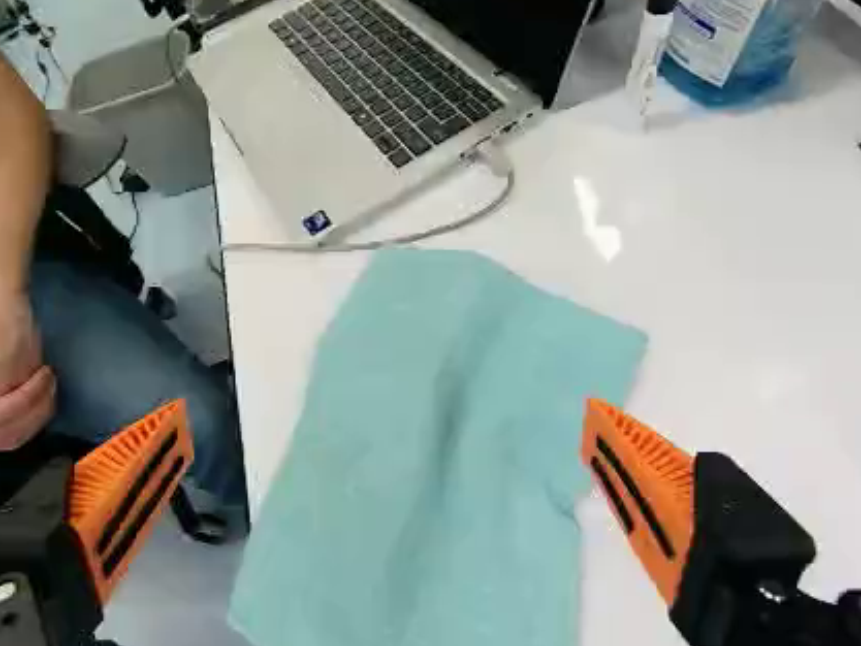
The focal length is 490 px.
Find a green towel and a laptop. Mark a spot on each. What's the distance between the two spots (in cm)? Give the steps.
Green towel: pixel (411, 570), depth ≈ 24.7 cm
Laptop: pixel (347, 98), depth ≈ 43.5 cm
Difference across the image ≈ 31.8 cm
Depth difference = 43.5 - 24.7 = 18.8 cm
Straight-line distance = √(difference across the image² + depth difference²) = √(31.8² + 18.8²) = 36.9 cm
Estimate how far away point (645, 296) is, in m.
0.300
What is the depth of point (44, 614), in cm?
10.1
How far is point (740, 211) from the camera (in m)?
0.317
